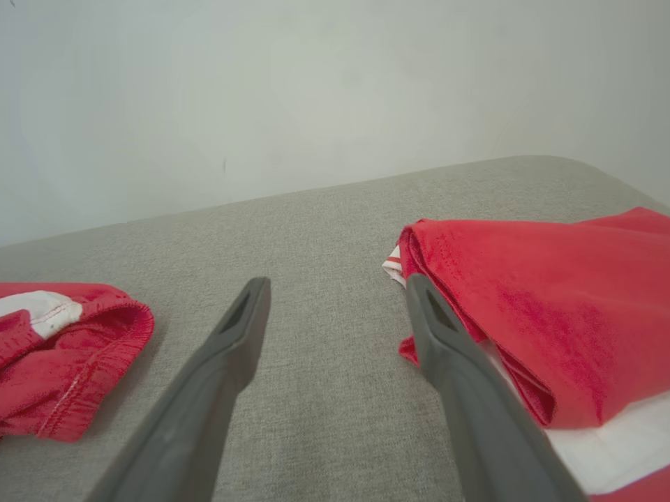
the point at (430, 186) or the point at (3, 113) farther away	the point at (3, 113)
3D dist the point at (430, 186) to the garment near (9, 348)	12.9 inches
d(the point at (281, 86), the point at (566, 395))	18.5 inches
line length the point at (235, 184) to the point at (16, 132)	11.9 inches
